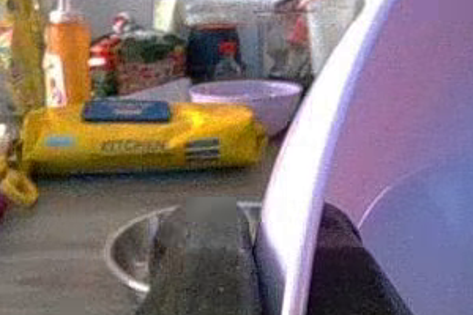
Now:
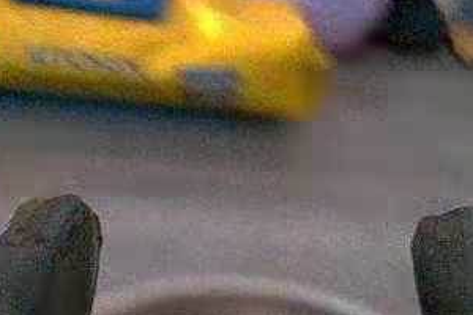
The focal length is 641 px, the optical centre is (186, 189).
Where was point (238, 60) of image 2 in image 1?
[218, 134]
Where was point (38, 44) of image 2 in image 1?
[105, 140]
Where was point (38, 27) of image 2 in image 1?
[104, 131]
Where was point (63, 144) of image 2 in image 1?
[127, 190]
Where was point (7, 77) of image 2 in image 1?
[89, 161]
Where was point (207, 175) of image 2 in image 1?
[209, 194]
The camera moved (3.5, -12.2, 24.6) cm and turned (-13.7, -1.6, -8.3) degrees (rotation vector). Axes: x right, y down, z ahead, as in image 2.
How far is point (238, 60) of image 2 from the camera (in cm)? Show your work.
Same point in image 1: (218, 134)
Lens distortion: small
Corrected for the turn = (218, 134) rotated by (13.7, 1.6, 8.3) degrees = (258, -20)
Shift in y = -20 - 60 = -80 px
Pixels from centre = -20 - 189 = -209 px
Depth = (focal length * move down - pixels from centre * move ahead) / shift = (641 * (-12.2) - (-209) * 24.6) / (-80) = (-7820.2 - (-5141.4)) / (-80) = -2678.8 / (-80) = 33.5 cm
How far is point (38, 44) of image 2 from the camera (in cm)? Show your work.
Same point in image 1: (105, 140)
Lens distortion: small
Corrected for the turn = (105, 140) rotated by (13.7, 1.6, 8.3) degrees = (139, -30)
Shift in x = 139 - 38 = 101 px
Pixels from centre = 139 - 186 = -47 px
Depth = (focal length * move right - pixels from centre * move ahead) / shift = (641 * 3.5 - (-47) * 24.6) / 101 = (2243.5 - (-1156.2)) / 101 = 3399.7 / 101 = 33.7 cm
